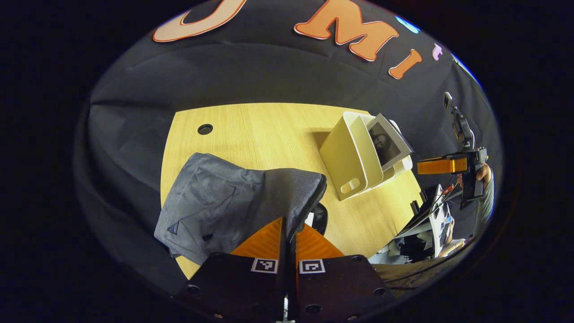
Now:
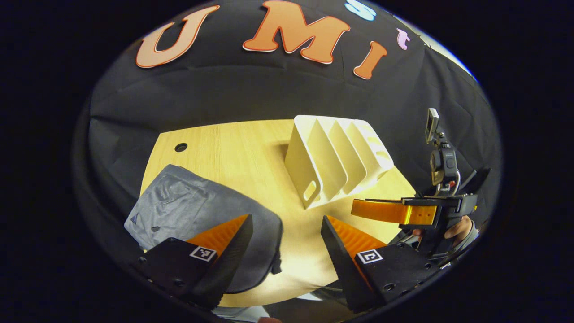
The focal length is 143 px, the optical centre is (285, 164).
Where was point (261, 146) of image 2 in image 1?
[295, 133]
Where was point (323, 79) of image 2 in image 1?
[360, 73]
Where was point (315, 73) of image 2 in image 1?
[355, 67]
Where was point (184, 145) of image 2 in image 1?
[209, 127]
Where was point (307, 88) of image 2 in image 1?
[343, 78]
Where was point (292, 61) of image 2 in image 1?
[338, 52]
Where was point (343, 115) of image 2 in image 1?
[366, 106]
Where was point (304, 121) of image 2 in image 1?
[350, 116]
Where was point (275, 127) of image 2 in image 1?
[305, 112]
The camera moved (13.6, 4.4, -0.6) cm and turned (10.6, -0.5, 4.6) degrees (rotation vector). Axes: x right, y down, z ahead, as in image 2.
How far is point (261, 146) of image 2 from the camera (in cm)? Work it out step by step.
Same point in image 1: (295, 133)
Lens distortion: small
With the camera's turn undone = (295, 133) rotated by (-10.6, 0.5, -4.6) degrees = (295, 159)
Parallax in x = 295 - 261 = 34 px
Pixels from centre = 295 - 285 = 10 px
Depth = (focal length * move right - pixels from centre * move ahead) / parallax = (143 * 13.6 - 10 * (-0.6)) / 34 = (1944.8 - (-6)) / 34 = 1950.8 / 34 = 57.4 cm
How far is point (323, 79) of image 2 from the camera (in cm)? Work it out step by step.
Same point in image 1: (360, 73)
Lens distortion: too large to triangulate
Estimated depth ≈ 54.8 cm
